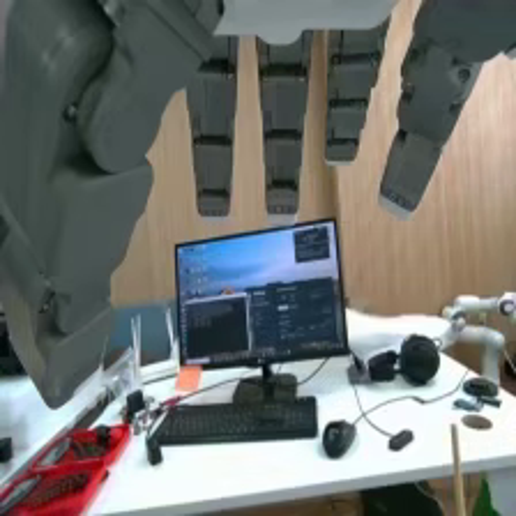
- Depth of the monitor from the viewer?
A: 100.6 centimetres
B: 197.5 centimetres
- A
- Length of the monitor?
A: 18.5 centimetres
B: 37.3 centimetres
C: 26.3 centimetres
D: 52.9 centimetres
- D
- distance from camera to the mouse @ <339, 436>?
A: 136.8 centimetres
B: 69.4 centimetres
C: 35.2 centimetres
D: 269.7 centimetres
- B
